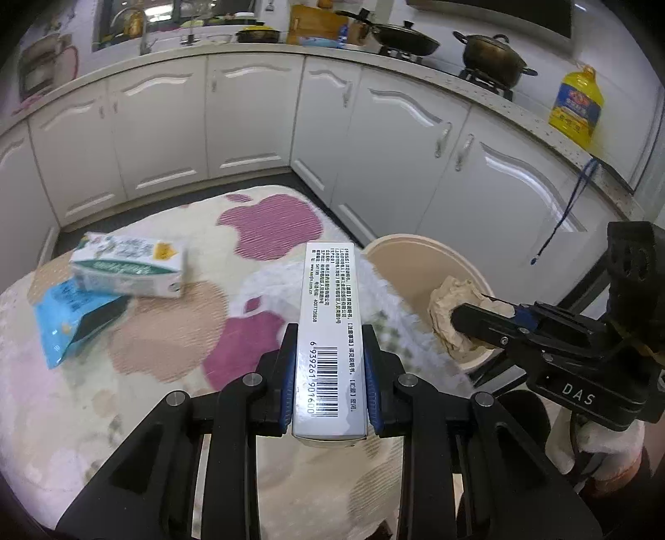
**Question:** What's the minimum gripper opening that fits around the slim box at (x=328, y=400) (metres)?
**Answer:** 0.026 metres.

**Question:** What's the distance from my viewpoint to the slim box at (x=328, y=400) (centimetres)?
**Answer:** 8.8 centimetres.

